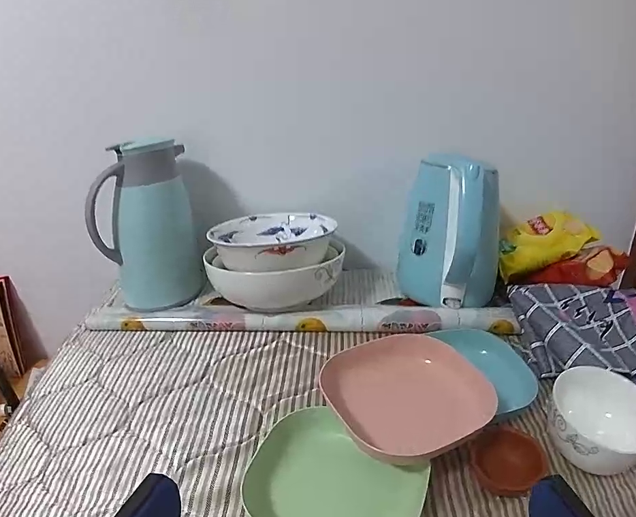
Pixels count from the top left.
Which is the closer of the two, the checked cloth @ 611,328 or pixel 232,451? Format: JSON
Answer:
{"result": "pixel 232,451"}
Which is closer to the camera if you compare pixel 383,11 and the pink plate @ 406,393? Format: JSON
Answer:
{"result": "pink plate @ 406,393"}
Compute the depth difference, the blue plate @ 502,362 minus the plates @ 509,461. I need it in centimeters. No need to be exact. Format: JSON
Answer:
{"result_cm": 12}
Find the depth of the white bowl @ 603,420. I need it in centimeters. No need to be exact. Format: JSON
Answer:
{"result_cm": 33}
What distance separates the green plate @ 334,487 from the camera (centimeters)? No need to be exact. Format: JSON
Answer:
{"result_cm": 30}
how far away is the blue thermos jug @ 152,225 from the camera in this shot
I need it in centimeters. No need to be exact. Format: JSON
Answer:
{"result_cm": 54}
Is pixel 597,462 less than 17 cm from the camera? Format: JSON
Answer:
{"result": false}
